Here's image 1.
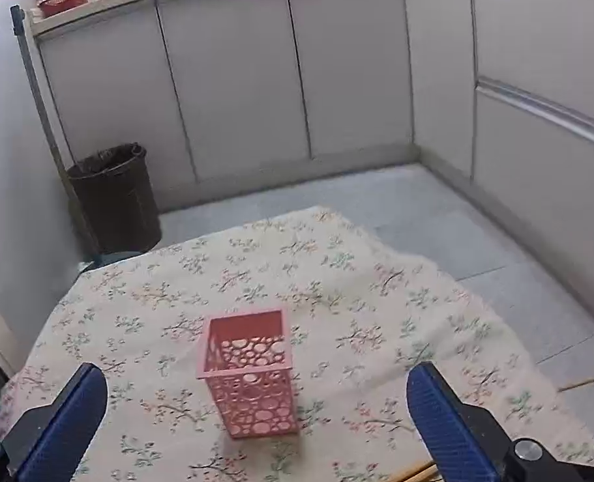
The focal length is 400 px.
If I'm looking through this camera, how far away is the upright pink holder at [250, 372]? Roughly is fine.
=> 31 cm
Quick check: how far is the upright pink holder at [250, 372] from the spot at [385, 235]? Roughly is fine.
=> 91 cm
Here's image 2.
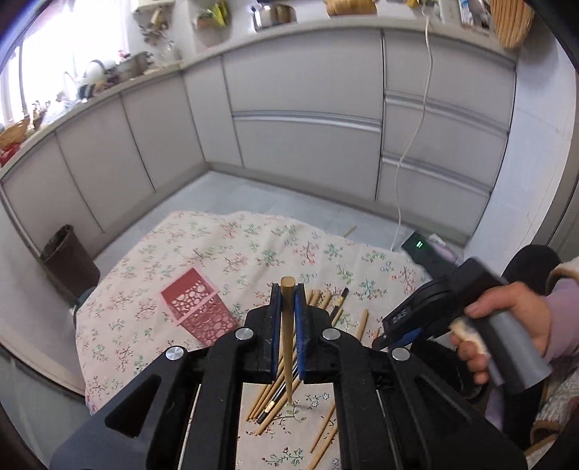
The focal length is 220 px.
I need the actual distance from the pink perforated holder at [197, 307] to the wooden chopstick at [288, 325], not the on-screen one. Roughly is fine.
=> 20 cm
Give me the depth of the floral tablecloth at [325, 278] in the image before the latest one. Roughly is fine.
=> 56 cm
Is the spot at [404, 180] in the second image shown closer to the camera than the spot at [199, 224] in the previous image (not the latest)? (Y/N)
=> Y
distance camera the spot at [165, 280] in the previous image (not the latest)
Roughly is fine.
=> 60 cm
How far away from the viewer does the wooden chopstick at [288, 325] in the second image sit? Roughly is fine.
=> 12 cm
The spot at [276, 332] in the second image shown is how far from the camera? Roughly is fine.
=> 9 cm
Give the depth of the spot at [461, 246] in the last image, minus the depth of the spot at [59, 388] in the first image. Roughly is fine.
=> 31 cm
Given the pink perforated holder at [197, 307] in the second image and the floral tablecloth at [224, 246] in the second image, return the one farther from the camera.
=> The floral tablecloth
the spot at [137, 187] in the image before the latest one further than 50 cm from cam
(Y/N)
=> Y
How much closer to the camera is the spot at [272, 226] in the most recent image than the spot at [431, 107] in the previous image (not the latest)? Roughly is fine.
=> 77 cm
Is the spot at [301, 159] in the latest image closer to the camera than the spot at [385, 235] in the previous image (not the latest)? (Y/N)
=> Y
